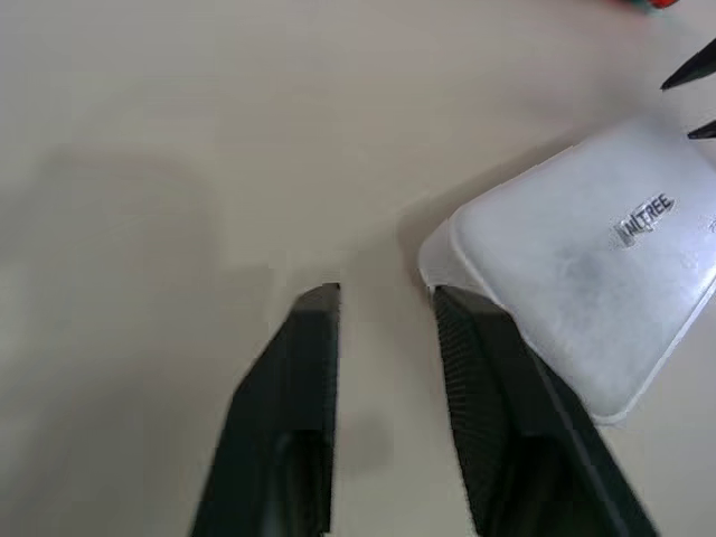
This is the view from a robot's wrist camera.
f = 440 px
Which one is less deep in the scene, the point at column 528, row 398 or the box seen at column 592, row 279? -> point at column 528, row 398
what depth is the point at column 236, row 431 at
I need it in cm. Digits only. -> 6.1
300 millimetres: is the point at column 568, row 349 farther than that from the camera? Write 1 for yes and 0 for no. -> 0
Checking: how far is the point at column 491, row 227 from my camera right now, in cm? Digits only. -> 14.9
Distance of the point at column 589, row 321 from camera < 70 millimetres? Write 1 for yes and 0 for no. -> 0
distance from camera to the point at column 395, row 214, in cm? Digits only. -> 16.9
